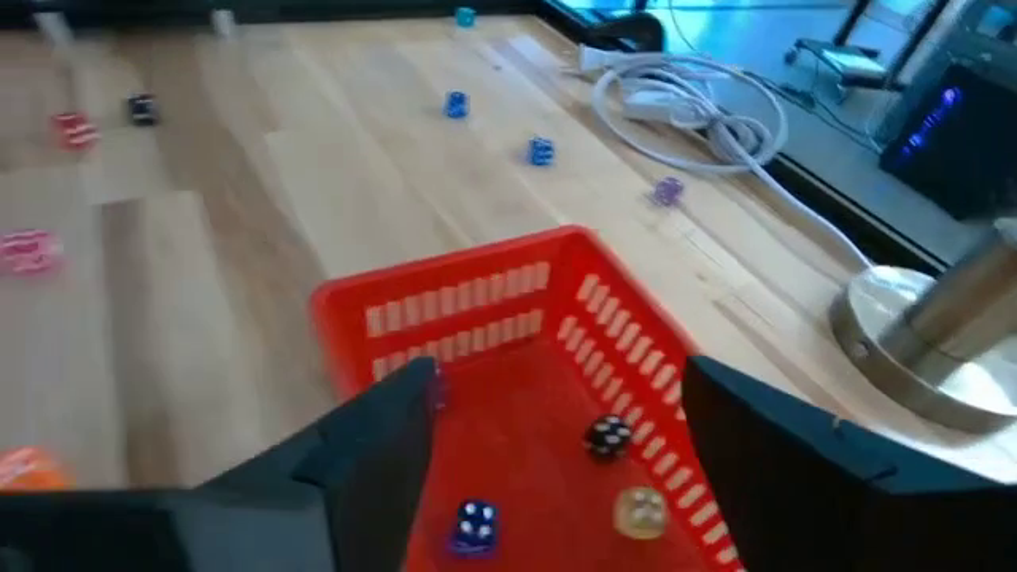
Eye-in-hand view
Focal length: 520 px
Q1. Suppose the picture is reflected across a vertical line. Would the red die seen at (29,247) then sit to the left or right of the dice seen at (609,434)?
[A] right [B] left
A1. [A]

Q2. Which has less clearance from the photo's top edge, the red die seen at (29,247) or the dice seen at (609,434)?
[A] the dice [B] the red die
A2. [B]

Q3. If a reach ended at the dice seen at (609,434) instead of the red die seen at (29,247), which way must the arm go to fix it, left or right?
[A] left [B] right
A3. [A]

